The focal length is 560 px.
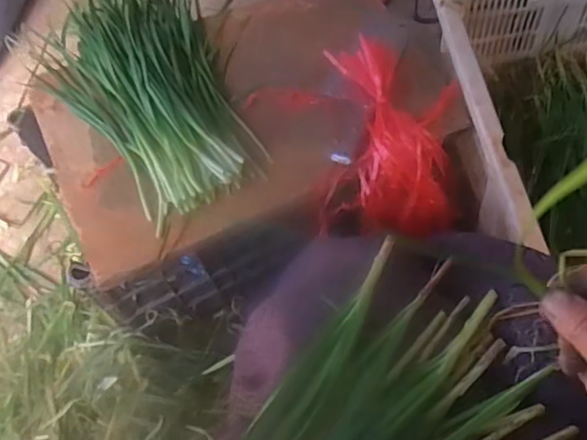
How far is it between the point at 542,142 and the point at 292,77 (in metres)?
0.382

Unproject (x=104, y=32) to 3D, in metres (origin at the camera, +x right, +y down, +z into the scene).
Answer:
(-0.252, -0.256, 0.827)

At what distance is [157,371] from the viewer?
0.756m

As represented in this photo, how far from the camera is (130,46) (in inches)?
31.26

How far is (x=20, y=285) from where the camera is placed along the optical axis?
1.037 meters

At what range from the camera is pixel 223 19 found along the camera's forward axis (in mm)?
894

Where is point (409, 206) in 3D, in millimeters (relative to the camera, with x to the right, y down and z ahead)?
(158, -18, 738)

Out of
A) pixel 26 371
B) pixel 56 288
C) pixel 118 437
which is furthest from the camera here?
pixel 56 288

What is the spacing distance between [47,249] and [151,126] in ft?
1.515

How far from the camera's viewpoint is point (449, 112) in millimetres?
733

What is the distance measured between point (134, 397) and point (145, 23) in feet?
1.665

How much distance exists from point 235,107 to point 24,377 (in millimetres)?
518

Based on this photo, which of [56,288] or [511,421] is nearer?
[511,421]

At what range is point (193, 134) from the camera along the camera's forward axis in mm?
711

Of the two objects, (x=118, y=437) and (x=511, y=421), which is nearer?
(x=511, y=421)

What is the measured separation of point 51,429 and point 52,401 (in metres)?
0.051

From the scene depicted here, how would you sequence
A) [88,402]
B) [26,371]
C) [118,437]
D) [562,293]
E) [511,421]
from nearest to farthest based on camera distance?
[562,293]
[511,421]
[118,437]
[88,402]
[26,371]

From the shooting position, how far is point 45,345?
93.3cm

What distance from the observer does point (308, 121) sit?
0.753m

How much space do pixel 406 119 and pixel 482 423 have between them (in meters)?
0.455

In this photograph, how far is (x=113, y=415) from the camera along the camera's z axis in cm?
70.9

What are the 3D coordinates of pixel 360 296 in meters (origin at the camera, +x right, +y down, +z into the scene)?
(0.052, 0.058, 0.417)

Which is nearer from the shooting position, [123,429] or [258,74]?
[123,429]
